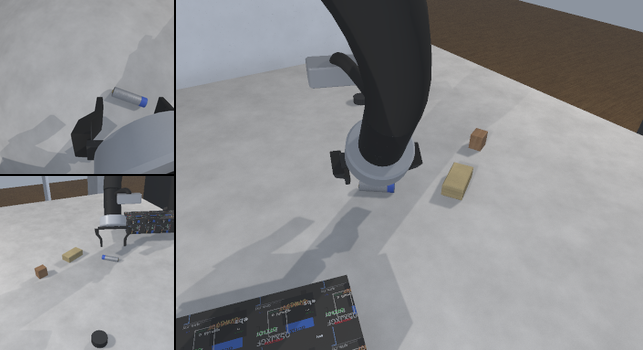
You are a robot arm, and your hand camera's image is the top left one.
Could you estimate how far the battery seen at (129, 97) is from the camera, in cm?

It's 15.0 centimeters away.

